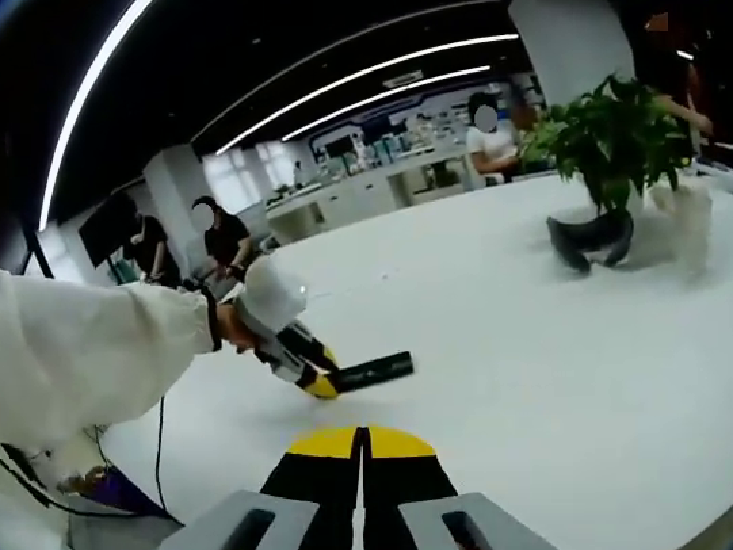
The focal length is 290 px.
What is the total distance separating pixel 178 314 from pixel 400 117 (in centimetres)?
457.4

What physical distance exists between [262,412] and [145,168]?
434.4 centimetres

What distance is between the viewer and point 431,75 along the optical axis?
355.3cm

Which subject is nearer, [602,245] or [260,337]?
[260,337]

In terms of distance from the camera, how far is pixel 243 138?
13.284 ft

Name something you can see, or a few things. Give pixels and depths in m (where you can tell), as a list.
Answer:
- white sleeve (45, 346)
- remote (377, 370): 0.372 m

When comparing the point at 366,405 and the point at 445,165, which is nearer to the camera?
the point at 366,405

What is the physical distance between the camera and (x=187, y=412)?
0.436 meters

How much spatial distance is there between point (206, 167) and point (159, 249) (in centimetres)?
223.0

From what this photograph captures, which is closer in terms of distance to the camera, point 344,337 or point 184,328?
point 184,328

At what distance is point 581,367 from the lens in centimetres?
25.4

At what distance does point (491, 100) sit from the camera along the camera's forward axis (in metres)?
1.486

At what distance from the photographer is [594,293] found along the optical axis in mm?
341

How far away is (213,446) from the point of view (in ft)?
1.118

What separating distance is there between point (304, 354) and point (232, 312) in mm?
123

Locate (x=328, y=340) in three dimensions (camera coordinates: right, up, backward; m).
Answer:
(-0.069, -0.119, -0.506)

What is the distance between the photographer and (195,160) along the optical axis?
134.46 inches

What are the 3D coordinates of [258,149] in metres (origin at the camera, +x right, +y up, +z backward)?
(-1.789, 2.116, -4.217)
